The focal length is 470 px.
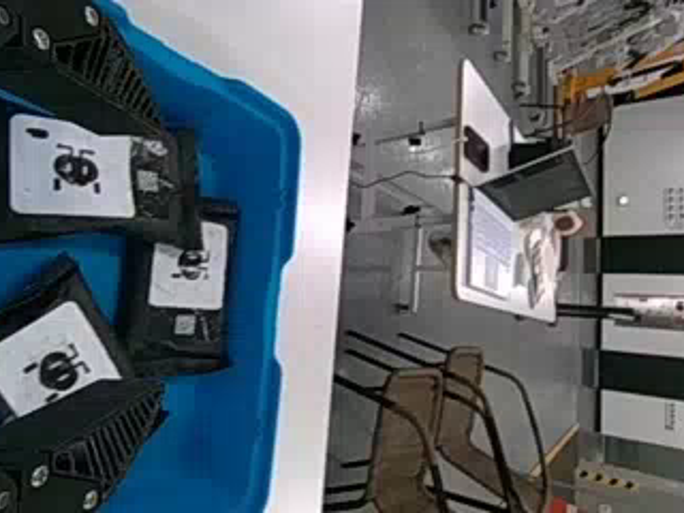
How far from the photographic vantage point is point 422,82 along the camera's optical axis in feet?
8.54

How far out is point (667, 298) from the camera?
6.71m

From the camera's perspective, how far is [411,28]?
8.220 feet

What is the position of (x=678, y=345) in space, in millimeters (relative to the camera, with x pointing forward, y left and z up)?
(6639, -4750, -1254)

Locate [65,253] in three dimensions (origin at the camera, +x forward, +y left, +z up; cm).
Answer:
(28.6, 17.5, 0.2)

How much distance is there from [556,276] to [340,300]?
89.6cm

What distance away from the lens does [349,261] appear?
1982 millimetres

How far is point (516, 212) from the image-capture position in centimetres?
134.2

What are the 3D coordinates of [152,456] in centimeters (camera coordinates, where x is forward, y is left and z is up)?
(35.2, 14.6, -15.4)

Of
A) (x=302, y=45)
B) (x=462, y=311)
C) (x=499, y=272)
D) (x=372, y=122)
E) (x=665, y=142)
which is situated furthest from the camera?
(x=665, y=142)

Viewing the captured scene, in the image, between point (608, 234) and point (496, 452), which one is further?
point (608, 234)

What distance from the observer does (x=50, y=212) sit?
26.0 cm

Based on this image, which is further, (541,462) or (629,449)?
(629,449)

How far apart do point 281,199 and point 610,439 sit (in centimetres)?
829.2

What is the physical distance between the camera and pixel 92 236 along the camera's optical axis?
31.2 cm

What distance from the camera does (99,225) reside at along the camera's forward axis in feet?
0.91

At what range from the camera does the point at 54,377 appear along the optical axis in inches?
10.33

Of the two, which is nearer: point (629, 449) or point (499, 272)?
point (499, 272)

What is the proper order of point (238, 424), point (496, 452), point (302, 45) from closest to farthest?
point (238, 424) → point (302, 45) → point (496, 452)

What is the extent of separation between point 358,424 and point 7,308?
75.46 inches

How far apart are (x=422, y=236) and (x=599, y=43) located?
349.5 cm

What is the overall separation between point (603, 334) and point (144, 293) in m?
8.03

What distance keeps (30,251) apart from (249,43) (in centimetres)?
27.8
